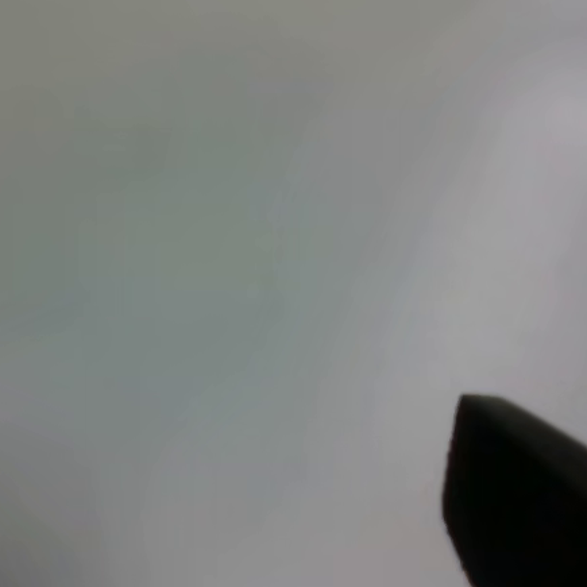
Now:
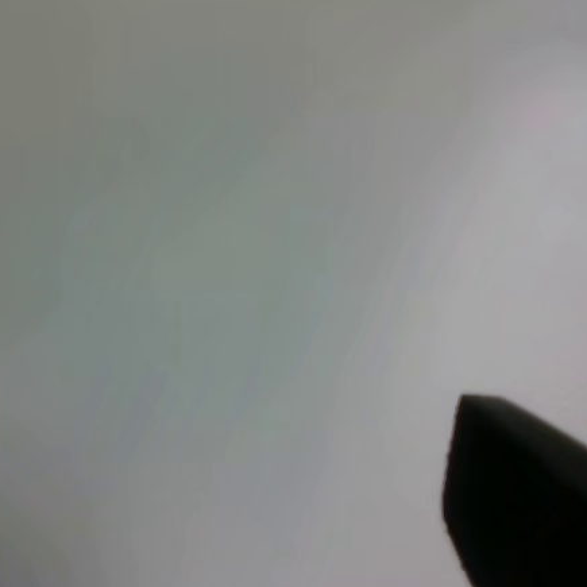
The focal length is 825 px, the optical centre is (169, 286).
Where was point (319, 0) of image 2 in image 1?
[319, 0]
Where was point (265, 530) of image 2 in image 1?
[265, 531]
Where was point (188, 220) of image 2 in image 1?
[188, 221]
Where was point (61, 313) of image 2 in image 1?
[61, 314]
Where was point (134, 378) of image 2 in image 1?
[134, 379]
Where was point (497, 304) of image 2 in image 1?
[497, 305]
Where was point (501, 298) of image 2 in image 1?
[501, 299]
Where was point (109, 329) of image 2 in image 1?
[109, 330]
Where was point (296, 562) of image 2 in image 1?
[296, 562]
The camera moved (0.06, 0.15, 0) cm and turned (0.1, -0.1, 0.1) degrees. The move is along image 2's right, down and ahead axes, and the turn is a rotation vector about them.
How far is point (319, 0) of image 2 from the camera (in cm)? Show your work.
In image 1: (319, 0)
Lens distortion: small
Corrected for the turn = (319, 0) rotated by (-0.1, 0.1, -0.1) degrees = (320, 1)
Shift in x = 320 − 319 = 1 px, too small to triangulate
Depth by eye ≈ 63.6 cm
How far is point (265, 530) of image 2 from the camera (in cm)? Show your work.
In image 1: (265, 531)
Lens distortion: small
Corrected for the turn = (265, 531) rotated by (-0.1, 0.1, -0.1) degrees = (267, 532)
Shift in x = 267 − 265 = 2 px, too small to triangulate
Depth by eye ≈ 39.4 cm
